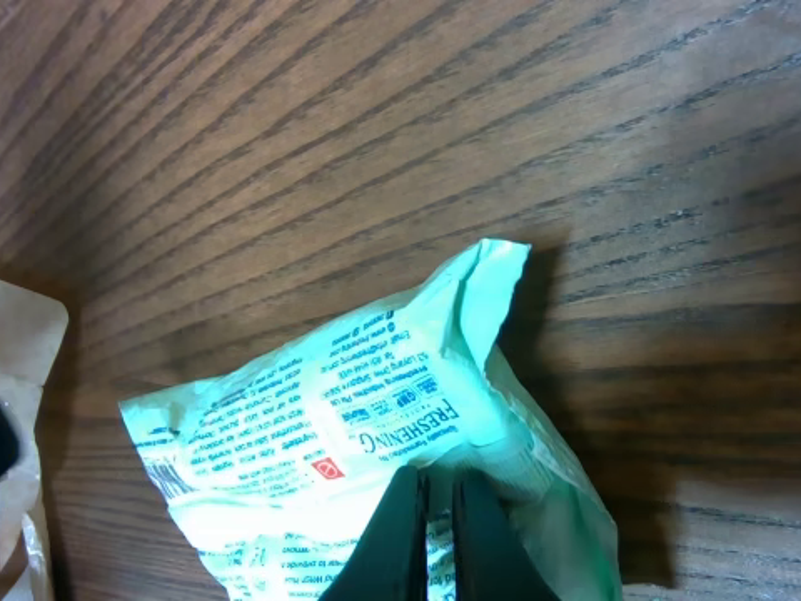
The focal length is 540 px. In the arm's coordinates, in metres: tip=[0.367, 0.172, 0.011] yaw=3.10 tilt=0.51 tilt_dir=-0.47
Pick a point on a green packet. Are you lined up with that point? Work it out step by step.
Green packet: at (274, 443)
Spot straight below the gripper: (456, 496)
Offset right in the picture ≈ -0.036 m
Offset up in the picture ≈ 0.004 m
Picture right, in the arm's axes = (cos(yaw), sin(yaw)) = (cos(3.10), sin(3.10)) = (-0.999, 0.042)
Picture up, in the arm's axes = (-sin(yaw), cos(yaw)) = (-0.042, -0.999)
Move = offset right × picture right + offset up × picture up = -0.036 × (-0.999, 0.042) + 0.004 × (-0.042, -0.999) = (0.036, -0.006) m
Goal = tip + move = (0.367, 0.172) + (0.036, -0.006) = (0.403, 0.166) m
Length of the move = √(0.036² + (-0.006)²) = 0.036 m
Lined up (within 0.02 m)? 0.036 ≥ 0.02, so no
